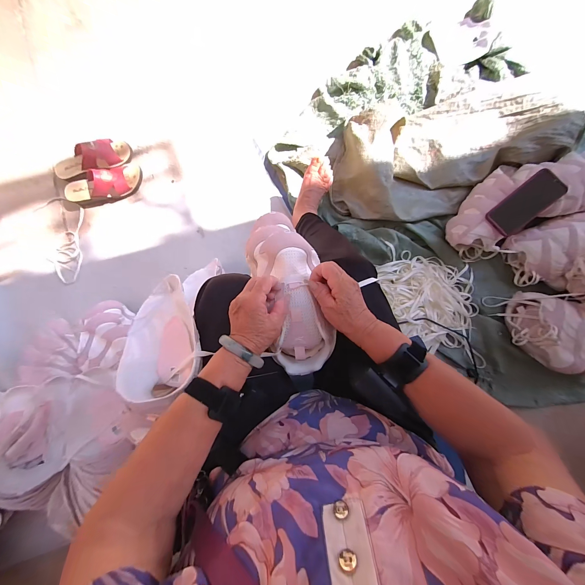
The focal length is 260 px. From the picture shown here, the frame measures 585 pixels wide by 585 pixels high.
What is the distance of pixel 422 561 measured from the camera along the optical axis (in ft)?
0.590

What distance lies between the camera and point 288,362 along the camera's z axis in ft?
1.364

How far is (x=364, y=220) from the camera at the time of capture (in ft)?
2.532

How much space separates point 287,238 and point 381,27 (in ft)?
3.071

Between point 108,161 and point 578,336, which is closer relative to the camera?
point 578,336

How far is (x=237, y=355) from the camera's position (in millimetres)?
317

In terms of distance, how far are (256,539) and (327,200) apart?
2.503 feet

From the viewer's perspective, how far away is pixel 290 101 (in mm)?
825

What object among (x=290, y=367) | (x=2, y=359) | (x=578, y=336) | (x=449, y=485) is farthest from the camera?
(x=2, y=359)

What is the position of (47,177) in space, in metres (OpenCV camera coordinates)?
(-0.770, -0.360, 0.814)

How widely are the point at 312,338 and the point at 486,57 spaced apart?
41.51 inches

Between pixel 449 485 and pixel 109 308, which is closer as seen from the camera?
pixel 449 485

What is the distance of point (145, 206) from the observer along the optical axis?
80.3cm

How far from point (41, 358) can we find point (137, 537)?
0.624 metres

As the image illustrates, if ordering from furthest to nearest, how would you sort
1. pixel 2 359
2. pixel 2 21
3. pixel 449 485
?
pixel 2 21
pixel 2 359
pixel 449 485

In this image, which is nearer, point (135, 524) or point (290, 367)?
point (135, 524)

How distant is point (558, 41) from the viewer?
40.80 inches

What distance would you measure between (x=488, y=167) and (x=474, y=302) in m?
0.384

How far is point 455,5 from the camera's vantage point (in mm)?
836

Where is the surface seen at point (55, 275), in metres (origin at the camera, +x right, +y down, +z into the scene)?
(-0.711, -0.051, 0.777)

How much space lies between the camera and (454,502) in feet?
0.666

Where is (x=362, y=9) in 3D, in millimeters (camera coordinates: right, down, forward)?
(226, -919, 840)
